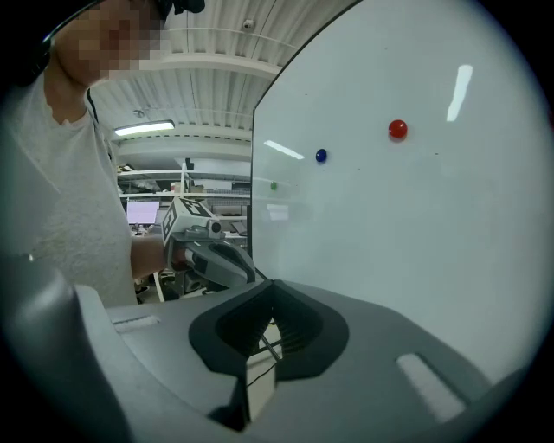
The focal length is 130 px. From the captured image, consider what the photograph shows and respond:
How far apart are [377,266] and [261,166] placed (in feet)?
1.745

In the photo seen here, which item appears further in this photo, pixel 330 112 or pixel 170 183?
pixel 170 183

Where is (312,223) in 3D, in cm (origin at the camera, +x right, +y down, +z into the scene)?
(8.7, 0.9, 30.9)

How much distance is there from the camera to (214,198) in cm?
244.8

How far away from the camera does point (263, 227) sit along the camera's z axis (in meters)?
0.542

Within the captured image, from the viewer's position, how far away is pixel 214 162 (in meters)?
3.083

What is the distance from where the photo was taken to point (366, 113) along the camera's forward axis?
0.173 meters

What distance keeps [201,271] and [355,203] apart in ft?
0.892

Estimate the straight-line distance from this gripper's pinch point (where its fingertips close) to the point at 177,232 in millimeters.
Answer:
170

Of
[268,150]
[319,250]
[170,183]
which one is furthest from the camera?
[170,183]

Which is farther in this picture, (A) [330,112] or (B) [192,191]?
(B) [192,191]

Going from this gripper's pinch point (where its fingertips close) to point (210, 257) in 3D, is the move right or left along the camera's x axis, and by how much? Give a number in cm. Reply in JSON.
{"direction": "left", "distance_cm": 7.9}

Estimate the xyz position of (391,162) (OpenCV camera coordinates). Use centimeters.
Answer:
(18.0, -9.0, 15.6)

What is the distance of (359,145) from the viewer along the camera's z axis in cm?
19.8

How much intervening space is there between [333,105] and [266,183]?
0.350 meters

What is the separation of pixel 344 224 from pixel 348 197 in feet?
0.173

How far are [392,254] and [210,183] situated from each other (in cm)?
322.2

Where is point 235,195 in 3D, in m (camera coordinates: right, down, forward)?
(-0.834, -0.474, 2.509)

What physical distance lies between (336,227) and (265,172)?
37.5 centimetres

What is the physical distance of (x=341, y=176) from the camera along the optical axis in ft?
0.782

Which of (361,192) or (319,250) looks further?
(319,250)

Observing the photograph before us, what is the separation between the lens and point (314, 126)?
28.2 cm

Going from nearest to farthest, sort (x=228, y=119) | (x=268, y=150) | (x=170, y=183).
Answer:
(x=268, y=150) → (x=228, y=119) → (x=170, y=183)

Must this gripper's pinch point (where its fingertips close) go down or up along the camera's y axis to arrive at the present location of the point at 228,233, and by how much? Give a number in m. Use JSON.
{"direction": "down", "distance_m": 0.176}

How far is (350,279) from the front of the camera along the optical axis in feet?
0.740

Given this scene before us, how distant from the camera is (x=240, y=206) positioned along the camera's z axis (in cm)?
287.5

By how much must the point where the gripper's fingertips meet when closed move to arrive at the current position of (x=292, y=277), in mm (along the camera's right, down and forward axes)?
(54, 127, 280)
